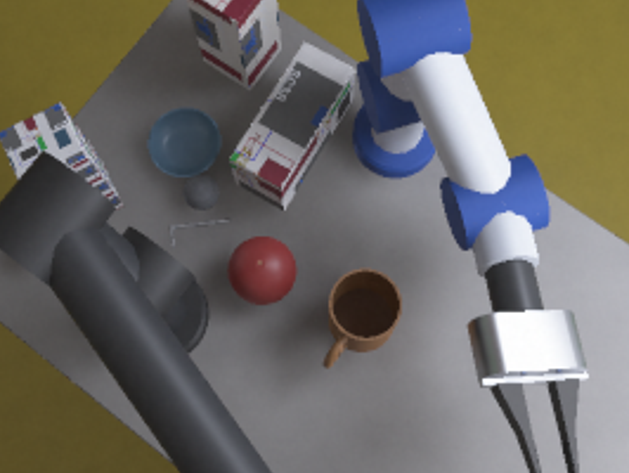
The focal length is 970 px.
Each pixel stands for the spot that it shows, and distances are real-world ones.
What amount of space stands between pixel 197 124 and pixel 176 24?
141 mm

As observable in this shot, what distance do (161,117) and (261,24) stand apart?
17.7 cm

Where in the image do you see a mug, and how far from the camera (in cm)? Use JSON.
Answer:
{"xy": [362, 313], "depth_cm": 113.7}

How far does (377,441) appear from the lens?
1108 mm

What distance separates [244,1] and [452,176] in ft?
0.939

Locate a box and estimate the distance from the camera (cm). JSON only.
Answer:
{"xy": [235, 15], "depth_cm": 101.6}

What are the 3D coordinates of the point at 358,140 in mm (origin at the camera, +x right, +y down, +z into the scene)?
(51, -113, 1152)

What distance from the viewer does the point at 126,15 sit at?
2245 mm

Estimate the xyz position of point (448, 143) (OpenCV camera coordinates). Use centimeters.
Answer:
(12.6, -8.9, 93.8)

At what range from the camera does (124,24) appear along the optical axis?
224.0cm

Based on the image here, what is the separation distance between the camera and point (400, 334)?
1135 millimetres

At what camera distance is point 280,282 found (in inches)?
42.74

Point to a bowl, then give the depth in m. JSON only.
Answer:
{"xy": [185, 143], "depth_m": 1.185}

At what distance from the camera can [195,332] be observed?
1.101 m

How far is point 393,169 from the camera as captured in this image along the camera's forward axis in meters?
1.145

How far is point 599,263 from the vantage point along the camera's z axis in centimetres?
115.3
